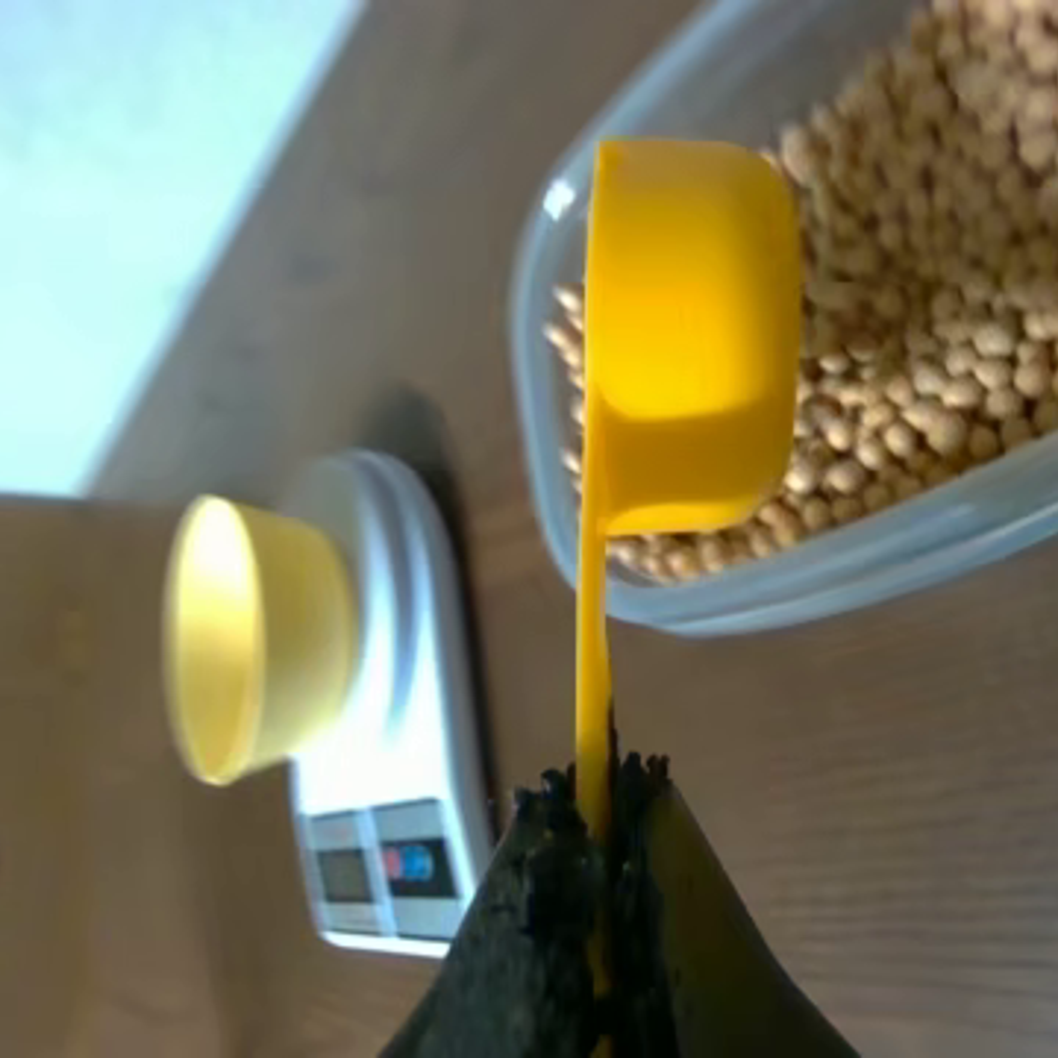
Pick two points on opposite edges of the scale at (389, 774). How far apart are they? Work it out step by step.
True span ≈ 21.5 cm
Edge pixels: (344, 452), (408, 954)
Span in the image = √((408 - 344)² + (954 - 452)²) = 506 px
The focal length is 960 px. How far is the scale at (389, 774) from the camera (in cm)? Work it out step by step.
Distance = focal length × true span / span in the image = 960 × 21.5 / 506 = 40.8 cm
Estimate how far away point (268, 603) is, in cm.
36.1
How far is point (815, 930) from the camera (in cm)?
25.0
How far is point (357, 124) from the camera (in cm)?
51.6
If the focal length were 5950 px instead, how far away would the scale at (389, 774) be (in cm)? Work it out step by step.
Distance = focal length × true span / span in the image = 5950 × 21.5 / 506 = 252.8 cm
